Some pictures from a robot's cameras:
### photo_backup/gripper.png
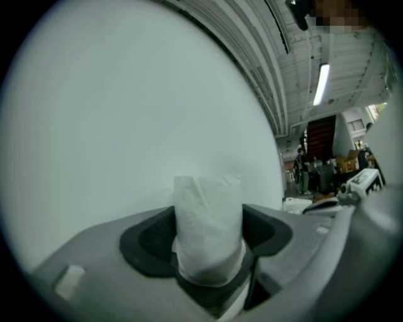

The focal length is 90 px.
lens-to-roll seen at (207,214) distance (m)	0.086
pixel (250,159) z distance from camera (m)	0.410
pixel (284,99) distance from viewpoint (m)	1.337
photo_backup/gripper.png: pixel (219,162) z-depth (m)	0.234
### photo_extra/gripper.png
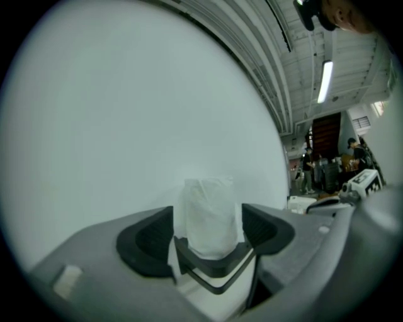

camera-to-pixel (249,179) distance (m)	0.383
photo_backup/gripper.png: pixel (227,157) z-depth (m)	0.263
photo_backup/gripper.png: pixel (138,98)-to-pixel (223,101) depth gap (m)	0.203
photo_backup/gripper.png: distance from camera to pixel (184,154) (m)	0.162
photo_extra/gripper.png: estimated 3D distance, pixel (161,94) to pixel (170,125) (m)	0.074
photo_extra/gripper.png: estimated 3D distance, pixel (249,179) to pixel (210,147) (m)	0.259
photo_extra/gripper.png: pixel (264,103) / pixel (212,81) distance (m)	1.891
